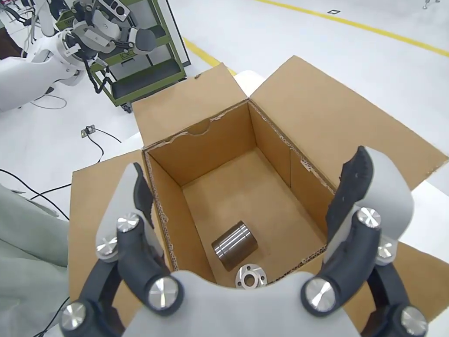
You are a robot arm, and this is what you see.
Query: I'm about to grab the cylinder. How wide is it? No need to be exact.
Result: 7 centimeters
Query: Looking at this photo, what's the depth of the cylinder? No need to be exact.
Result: 36 centimeters
